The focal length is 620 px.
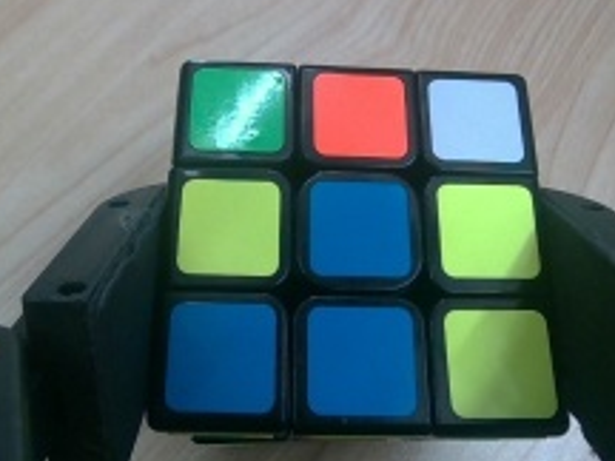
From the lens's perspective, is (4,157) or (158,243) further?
(4,157)

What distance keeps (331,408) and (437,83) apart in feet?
0.169

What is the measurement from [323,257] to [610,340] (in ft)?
0.120

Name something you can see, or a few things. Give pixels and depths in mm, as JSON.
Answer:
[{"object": "puzzle cube", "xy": [351, 251], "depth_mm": 85}]

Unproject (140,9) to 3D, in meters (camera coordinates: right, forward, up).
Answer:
(-0.048, 0.176, 0.064)

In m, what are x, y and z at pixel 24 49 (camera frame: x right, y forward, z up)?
(-0.080, 0.170, 0.051)

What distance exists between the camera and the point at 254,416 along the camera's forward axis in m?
0.077

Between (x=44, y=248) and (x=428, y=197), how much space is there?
0.339 feet

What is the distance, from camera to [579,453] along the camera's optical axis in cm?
14.2

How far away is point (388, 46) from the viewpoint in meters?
0.175

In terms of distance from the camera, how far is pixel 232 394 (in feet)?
0.254

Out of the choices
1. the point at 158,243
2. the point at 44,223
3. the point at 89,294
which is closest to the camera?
the point at 89,294

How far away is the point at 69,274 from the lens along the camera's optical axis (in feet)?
0.232

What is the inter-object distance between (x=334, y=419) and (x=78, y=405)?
0.030 metres

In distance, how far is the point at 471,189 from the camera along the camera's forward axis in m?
0.092

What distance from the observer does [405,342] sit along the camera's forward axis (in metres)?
0.081

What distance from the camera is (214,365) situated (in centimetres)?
7.9

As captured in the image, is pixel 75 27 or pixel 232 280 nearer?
pixel 232 280
